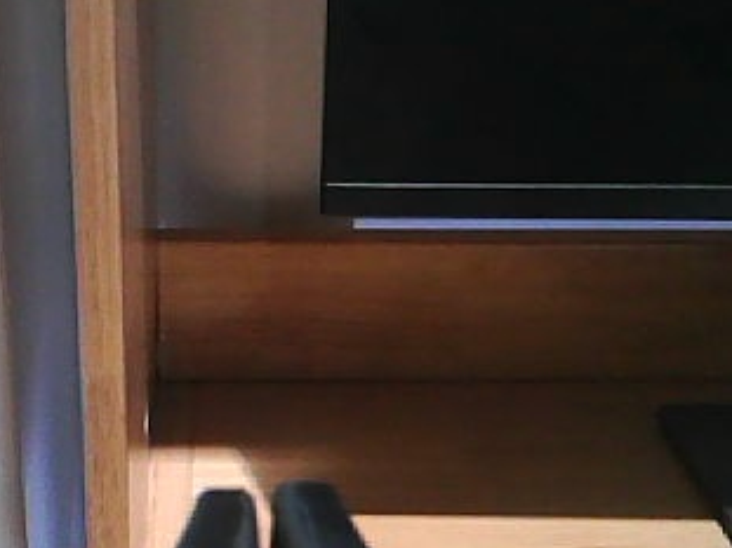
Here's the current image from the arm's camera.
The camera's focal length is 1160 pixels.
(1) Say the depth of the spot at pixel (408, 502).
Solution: Looks like 0.53 m.
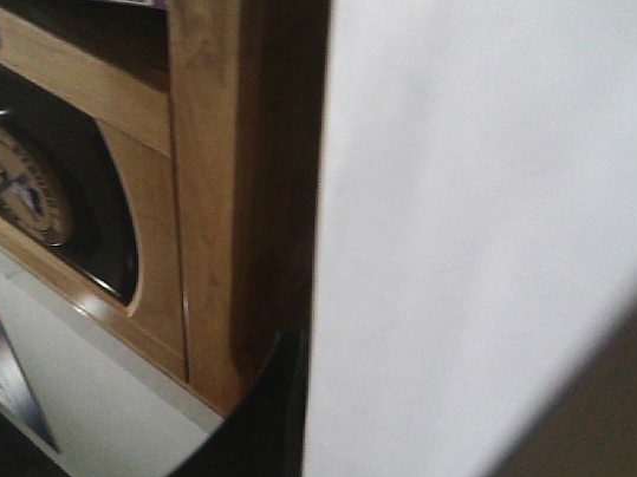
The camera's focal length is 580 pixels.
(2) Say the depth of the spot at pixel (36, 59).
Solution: Looks like 0.61 m.
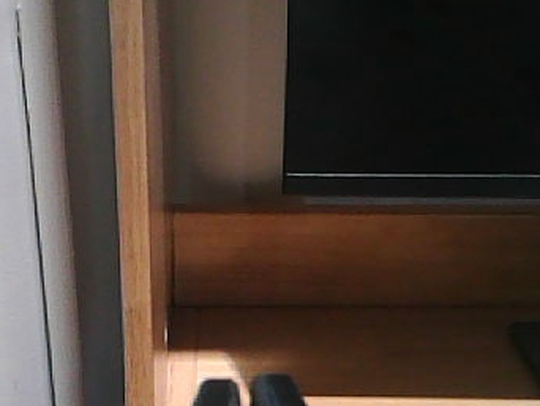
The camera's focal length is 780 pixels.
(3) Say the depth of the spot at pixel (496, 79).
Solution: Looks like 0.41 m.
